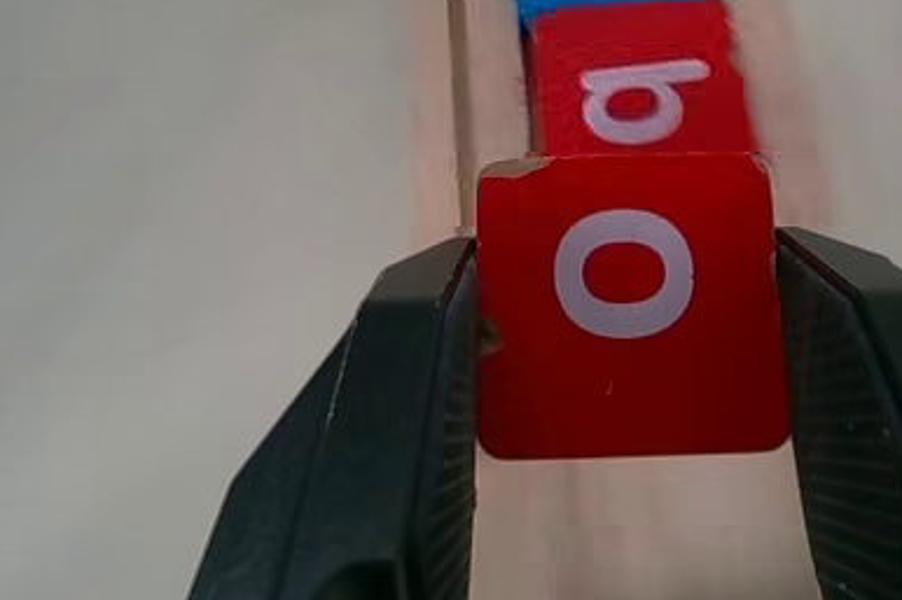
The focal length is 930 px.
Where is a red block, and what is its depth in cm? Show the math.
Position in the image: (627, 264)
Opposite edges: (625, 154), (635, 453)
Span in pixels = √((635 - 625)² + (453 - 154)²) = 299 px
Physical span ≈ 3.0 cm
Depth = focal length × physical span / span in pixels = 930 × 3.0 / 299 = 9.3 cm
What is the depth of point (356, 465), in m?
0.064
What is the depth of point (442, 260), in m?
0.097
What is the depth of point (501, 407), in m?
0.095
